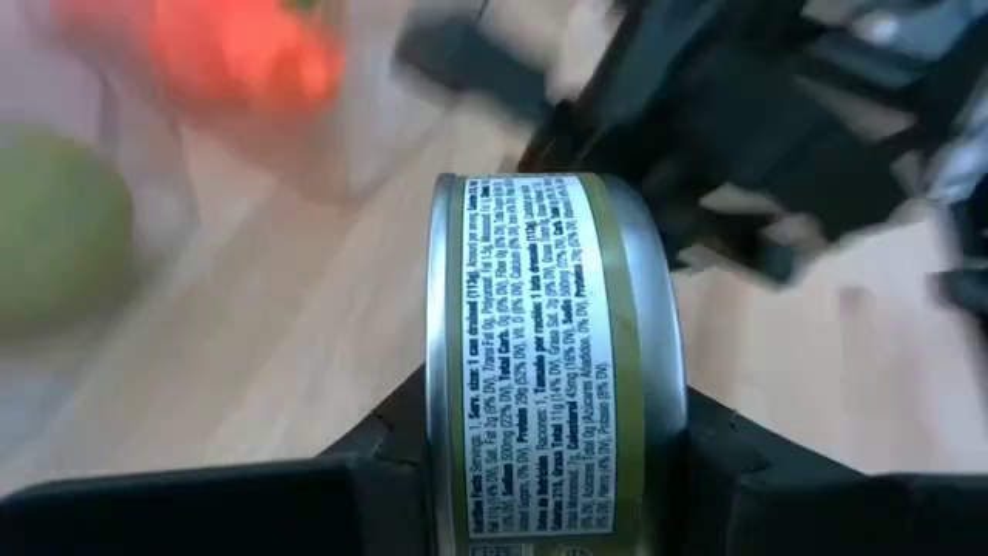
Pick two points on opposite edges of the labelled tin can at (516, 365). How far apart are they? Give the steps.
Actual size ≈ 3.8 cm
Opposite edges: (426, 365), (683, 365)
Size in pixels = 683 - 426 = 257 px
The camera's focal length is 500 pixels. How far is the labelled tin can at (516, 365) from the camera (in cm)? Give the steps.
Distance from the camera = focal length * actual size / size in pixels = 500 * 3.8 / 257 = 7.4 cm
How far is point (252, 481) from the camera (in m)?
0.035
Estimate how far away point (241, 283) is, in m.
0.224
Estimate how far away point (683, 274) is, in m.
0.289
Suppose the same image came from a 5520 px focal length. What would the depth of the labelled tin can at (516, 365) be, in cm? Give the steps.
Distance from the camera = focal length * actual size / size in pixels = 5520 * 3.8 / 257 = 81.6 cm
